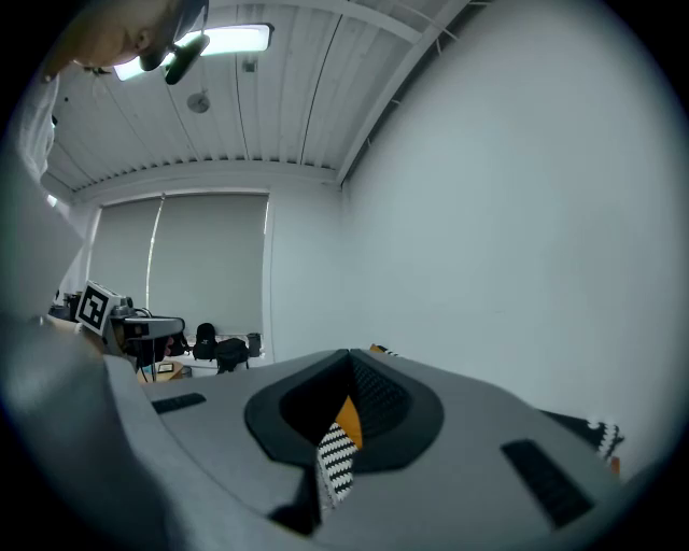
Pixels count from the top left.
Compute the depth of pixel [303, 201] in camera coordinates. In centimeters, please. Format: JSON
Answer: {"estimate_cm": 186.7}
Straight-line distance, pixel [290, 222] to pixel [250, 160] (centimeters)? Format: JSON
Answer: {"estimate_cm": 98.7}
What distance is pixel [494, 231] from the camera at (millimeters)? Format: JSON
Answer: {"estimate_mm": 471}
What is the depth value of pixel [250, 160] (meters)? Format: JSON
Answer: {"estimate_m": 1.616}
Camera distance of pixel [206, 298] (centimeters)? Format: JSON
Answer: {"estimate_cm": 153.4}
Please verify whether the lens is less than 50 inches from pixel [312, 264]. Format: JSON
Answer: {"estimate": false}
